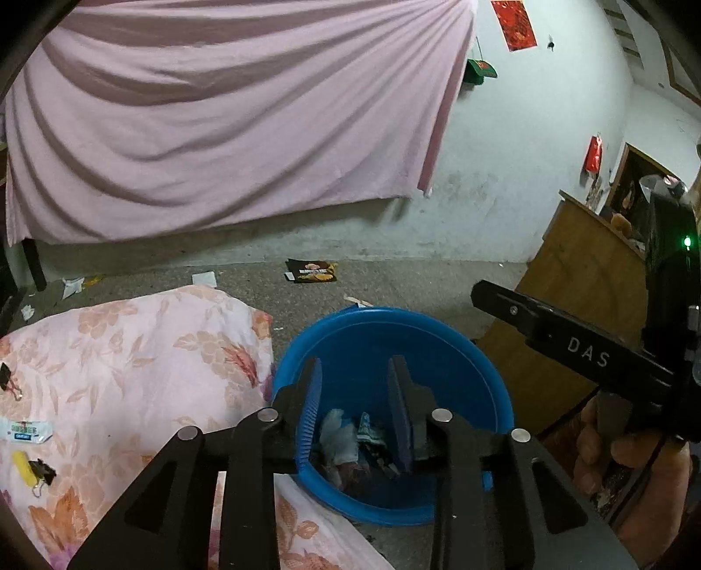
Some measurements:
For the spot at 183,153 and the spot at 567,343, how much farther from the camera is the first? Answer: 554 mm
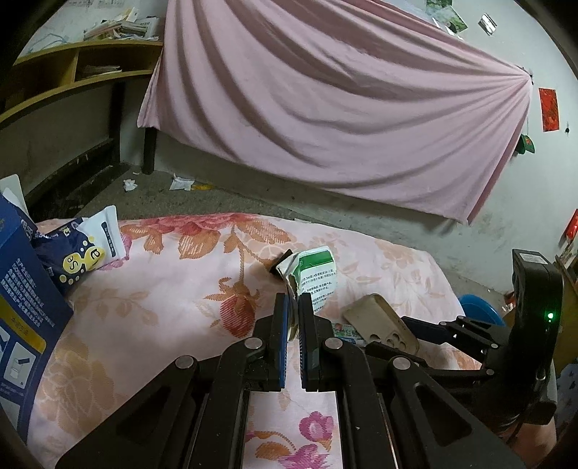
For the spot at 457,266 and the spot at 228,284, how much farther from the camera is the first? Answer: 1160 mm
